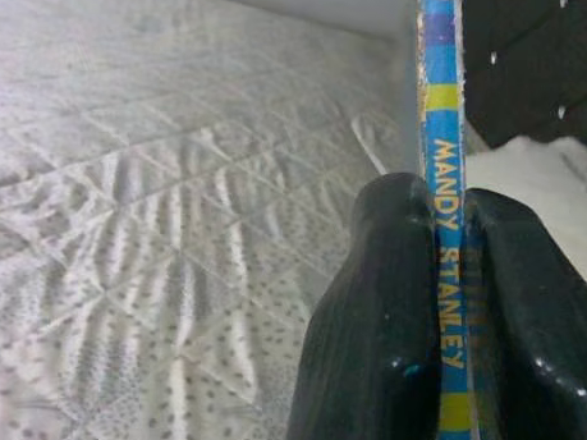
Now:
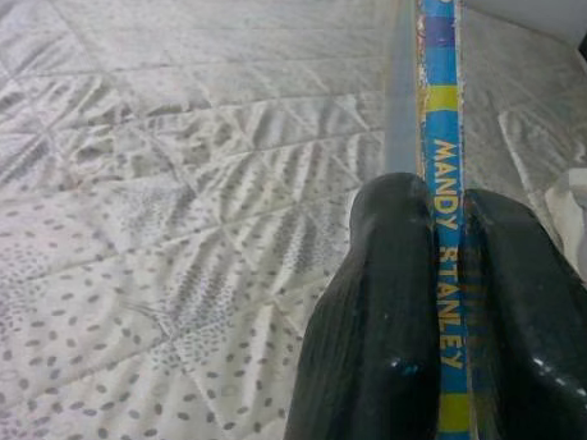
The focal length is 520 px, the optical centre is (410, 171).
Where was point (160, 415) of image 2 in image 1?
out of view
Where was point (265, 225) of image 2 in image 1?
[152, 281]
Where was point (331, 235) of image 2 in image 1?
[223, 275]
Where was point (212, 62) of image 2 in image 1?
[42, 118]
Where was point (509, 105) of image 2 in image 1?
[359, 111]
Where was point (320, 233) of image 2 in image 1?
[210, 275]
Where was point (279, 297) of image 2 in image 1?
[186, 349]
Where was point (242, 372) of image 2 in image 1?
[169, 433]
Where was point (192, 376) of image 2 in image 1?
out of view
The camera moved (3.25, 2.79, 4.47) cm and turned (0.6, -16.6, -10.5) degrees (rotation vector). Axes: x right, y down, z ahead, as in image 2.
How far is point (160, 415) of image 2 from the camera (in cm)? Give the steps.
Match in image 1: out of view, so can't triangulate
Depth by eye ~ 39.0 cm
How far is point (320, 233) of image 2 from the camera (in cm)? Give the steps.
Match in image 1: (210, 275)
Lens distortion: small
Corrected for the turn = (210, 275) rotated by (-0.6, 16.6, 10.5) degrees = (354, 251)
Parallax in x = 354 - 320 = 34 px
Pixels from centre = 354 - 410 = -56 px
Depth = (focal length * move right - pixels from centre * move ahead) / parallax = (520 * 3.25 - (-56) * 4.47) / 34 = (1690 - (-250.32)) / 34 = 1940.32 / 34 = 57.1 cm
